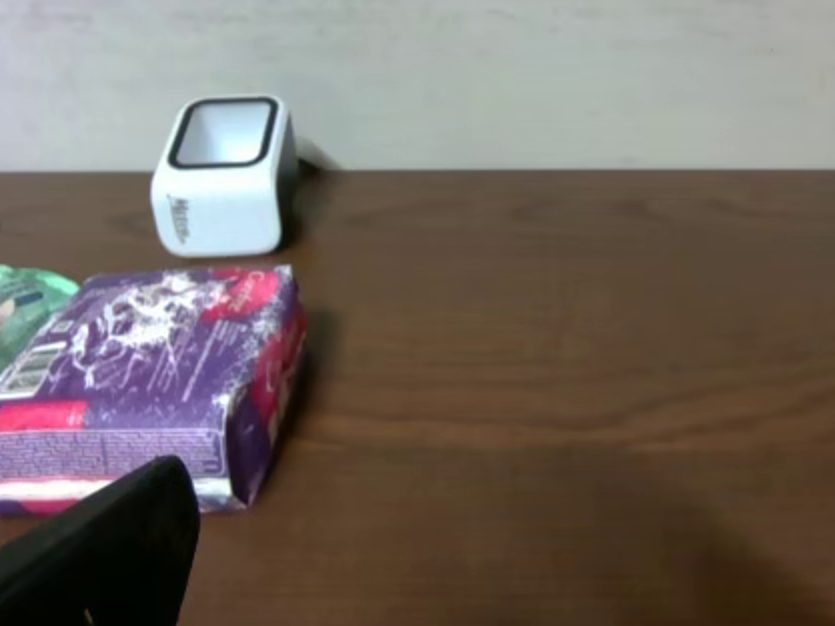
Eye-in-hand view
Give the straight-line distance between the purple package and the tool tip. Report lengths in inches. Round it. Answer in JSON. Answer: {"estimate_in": 10}
